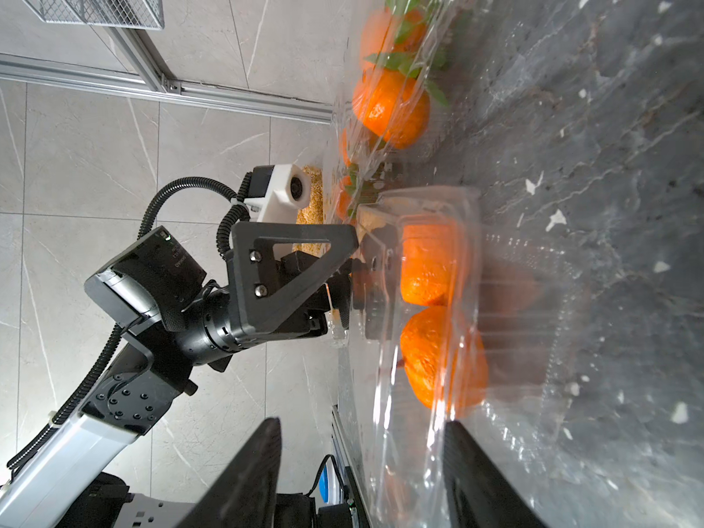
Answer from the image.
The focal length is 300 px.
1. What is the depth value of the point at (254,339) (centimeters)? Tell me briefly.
I'd say 20.7 centimetres.
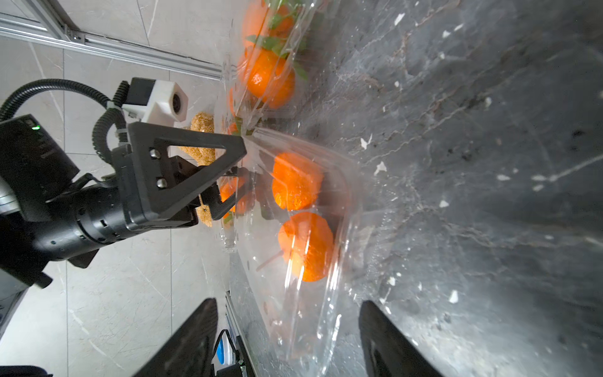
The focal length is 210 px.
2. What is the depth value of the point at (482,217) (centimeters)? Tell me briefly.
I'd say 9.9 centimetres.
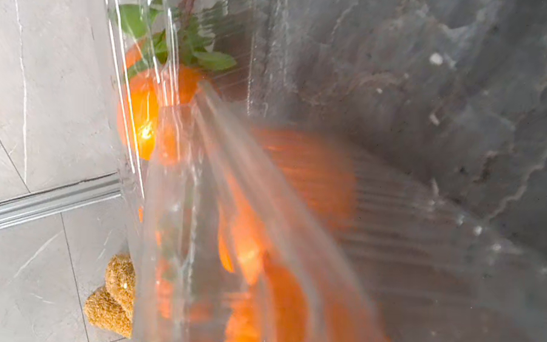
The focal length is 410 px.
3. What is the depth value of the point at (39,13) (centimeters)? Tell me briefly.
I'd say 41.3 centimetres.
